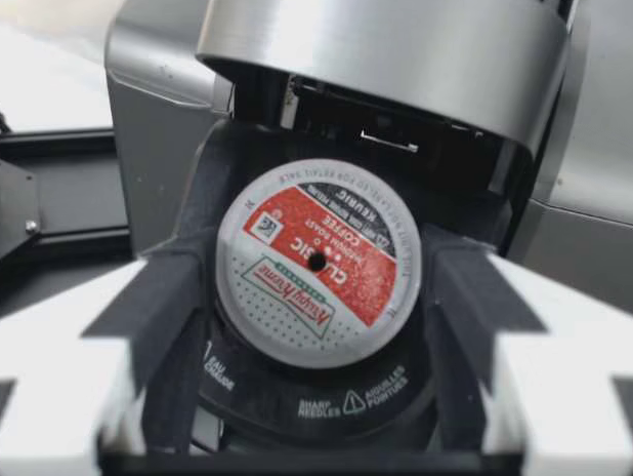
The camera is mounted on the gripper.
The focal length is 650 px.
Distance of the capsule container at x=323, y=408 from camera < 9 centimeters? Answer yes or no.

No

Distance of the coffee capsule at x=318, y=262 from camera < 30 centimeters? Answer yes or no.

Yes

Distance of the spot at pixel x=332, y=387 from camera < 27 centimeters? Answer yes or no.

Yes

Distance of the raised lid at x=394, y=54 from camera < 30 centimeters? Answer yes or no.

Yes

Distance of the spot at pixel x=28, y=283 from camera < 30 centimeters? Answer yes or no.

No

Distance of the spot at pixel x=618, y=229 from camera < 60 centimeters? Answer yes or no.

Yes

